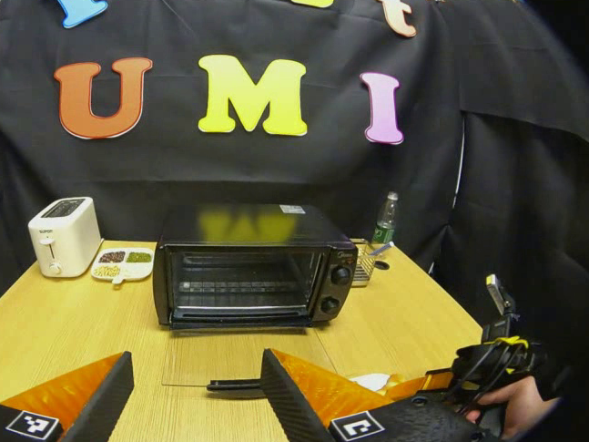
<question>If I drew a straight line from the divided snack tray at pixel (123, 263) to pixel (359, 118), how long would it be in cm? Answer in a sentence.</question>
<answer>A string stretched from the divided snack tray at pixel (123, 263) to pixel (359, 118) would measure 86.8 cm.</answer>
<question>Order the bottle at pixel (385, 220) and the divided snack tray at pixel (123, 263) by distance to the camera: which is closest? Answer in a sentence.</question>
<answer>The nearer to the camera, of the bottle at pixel (385, 220) and the divided snack tray at pixel (123, 263), is the divided snack tray.</answer>
<question>Could you estimate how far pixel (32, 235) is from the camera in cm? Answer in a sentence.</question>
<answer>The camera is separated from pixel (32, 235) by 42.1 cm.</answer>
<question>Of the two, the white toaster at pixel (65, 236) and the handle at pixel (236, 385), which one is farther back? Answer in a sentence.</question>
<answer>Between the white toaster at pixel (65, 236) and the handle at pixel (236, 385), the more distant from the lens is the white toaster.</answer>
<question>From the camera's point of view, is pixel (359, 118) or the black electric oven at pixel (252, 277) farther away? Answer in a sentence.</question>
<answer>Measured from the camera, the farther of the black electric oven at pixel (252, 277) and pixel (359, 118) is pixel (359, 118).</answer>
